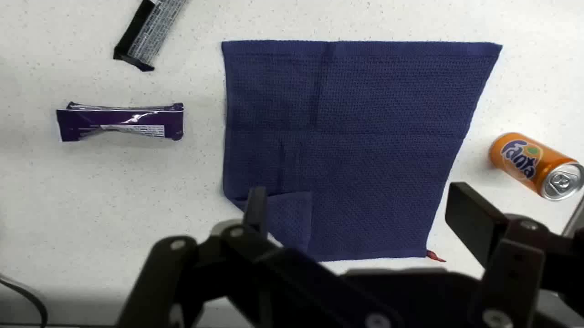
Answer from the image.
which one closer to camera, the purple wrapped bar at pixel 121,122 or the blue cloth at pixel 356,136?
the purple wrapped bar
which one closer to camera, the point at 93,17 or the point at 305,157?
the point at 93,17
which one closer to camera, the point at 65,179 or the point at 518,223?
the point at 518,223
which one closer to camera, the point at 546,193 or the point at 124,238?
the point at 546,193
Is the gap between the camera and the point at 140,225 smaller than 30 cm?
no
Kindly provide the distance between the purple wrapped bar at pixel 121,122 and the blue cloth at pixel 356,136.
around 29.9 cm
